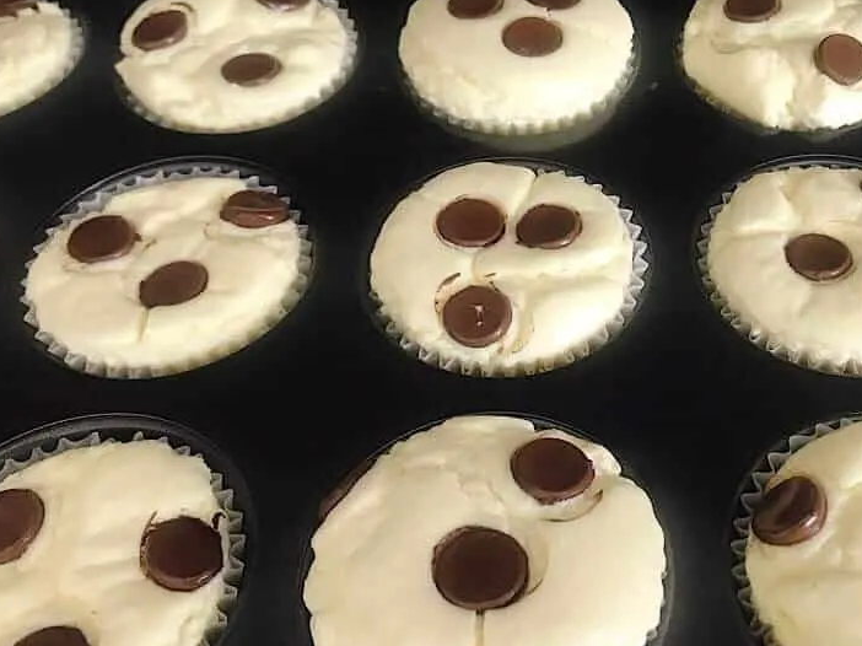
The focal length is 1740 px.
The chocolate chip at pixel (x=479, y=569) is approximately 1.8 cm in width.
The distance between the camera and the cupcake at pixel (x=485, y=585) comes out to 30.6 cm.
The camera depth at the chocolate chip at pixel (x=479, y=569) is 30.8 cm.
